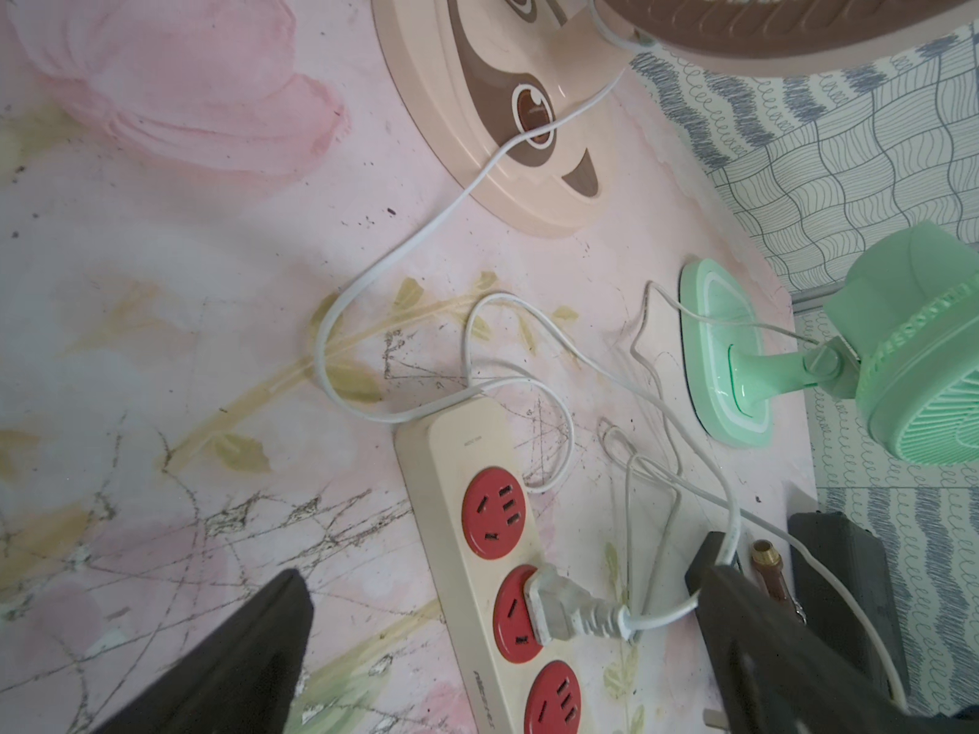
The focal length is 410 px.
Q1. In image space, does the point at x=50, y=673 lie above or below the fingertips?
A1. below

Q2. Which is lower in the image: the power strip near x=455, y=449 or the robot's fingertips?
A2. the robot's fingertips

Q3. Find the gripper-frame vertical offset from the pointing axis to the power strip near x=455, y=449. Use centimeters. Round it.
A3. down 3 centimeters

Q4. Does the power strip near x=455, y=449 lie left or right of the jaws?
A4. left

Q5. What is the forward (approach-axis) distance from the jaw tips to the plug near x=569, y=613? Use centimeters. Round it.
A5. 5 centimeters

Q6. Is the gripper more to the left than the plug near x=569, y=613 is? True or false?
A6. true

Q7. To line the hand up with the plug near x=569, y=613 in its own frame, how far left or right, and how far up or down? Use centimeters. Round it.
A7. right 3 centimeters; down 8 centimeters

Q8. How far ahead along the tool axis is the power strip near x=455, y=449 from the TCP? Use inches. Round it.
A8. 3 inches

